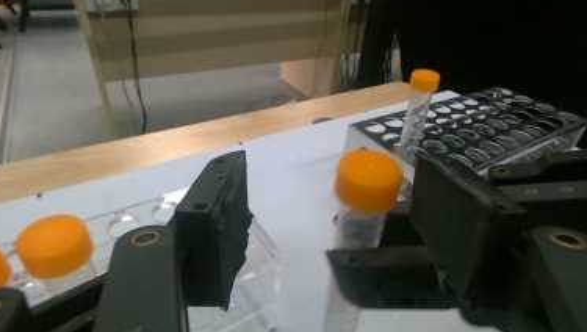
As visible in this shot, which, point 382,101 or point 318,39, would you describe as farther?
point 318,39

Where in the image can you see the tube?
(365, 185)

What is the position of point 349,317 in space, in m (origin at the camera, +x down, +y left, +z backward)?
(0.066, -0.025, -0.146)

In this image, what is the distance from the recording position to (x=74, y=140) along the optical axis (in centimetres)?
162.5

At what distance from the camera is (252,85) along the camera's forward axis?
7.561 feet

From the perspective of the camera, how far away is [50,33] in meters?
2.946

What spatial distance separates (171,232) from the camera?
6.8cm

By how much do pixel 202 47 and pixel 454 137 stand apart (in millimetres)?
1365

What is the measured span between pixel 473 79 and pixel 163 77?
190.6 centimetres

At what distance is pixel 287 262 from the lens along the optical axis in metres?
0.264

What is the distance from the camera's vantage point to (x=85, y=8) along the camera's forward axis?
1.196m

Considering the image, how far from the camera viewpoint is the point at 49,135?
164.1 centimetres

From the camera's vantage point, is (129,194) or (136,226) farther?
(129,194)

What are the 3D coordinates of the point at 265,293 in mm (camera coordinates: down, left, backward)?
(72, 16, -191)

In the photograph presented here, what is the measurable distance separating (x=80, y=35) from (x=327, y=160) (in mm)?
3396

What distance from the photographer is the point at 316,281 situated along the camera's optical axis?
25.1 centimetres

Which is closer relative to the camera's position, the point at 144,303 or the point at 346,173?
the point at 144,303

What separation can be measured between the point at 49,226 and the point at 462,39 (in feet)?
4.343
